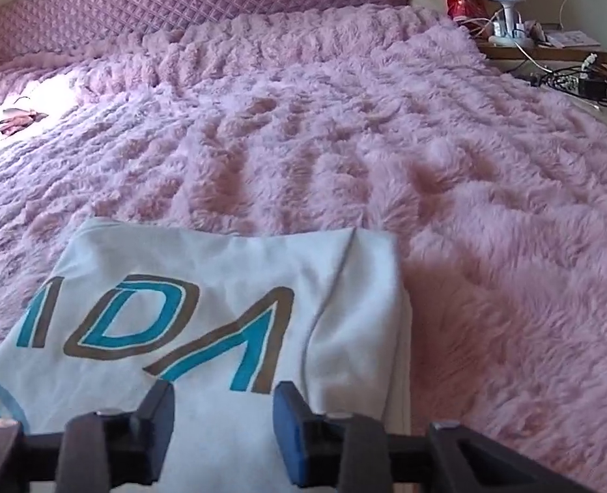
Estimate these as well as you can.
closer one? the quilted purple headboard at (166, 8) / the spot at (310, 31)
Answer:
the spot at (310, 31)
From where the camera stands, is the spot at (135, 303) or the spot at (394, 21) closer?
Answer:
the spot at (135, 303)
Depth of the spot at (303, 317) from the viewer?
Answer:
roughly 24.9 cm
Depth estimate for the spot at (192, 222), please.
Answer:
roughly 40.4 cm
How far is the spot at (303, 317) to the quilted purple headboard at (166, 8)?
Answer:
roughly 182.5 cm
Guess how far the spot at (29, 43) is from the lens.
Answer:
roughly 173.8 cm
How far from the camera would you say the spot at (249, 129) is?
Answer:
roughly 71.3 cm
